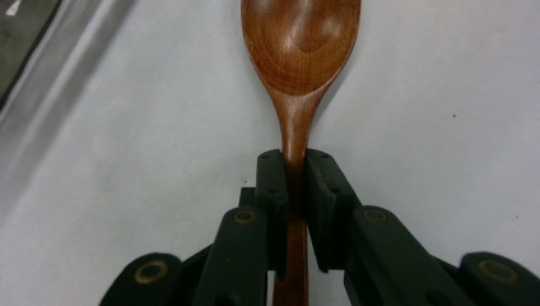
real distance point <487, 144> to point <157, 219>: 14.0 cm
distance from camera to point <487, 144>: 11.3 cm
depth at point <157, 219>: 11.5 cm
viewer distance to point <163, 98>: 11.3 cm
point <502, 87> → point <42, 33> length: 18.5 cm
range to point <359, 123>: 11.3 cm
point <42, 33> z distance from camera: 10.7 cm
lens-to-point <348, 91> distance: 11.2 cm
